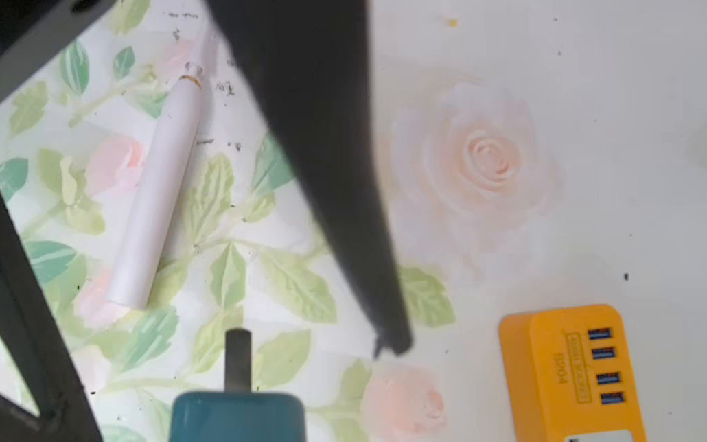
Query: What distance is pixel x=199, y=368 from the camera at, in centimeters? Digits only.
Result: 25.9
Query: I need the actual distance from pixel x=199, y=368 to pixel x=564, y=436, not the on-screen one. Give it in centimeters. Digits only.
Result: 20.0
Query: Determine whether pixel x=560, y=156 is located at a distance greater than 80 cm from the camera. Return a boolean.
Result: False
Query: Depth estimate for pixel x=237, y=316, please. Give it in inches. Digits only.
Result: 10.7
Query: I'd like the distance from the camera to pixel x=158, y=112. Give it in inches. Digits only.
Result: 11.4
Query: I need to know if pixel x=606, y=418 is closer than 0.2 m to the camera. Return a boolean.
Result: False
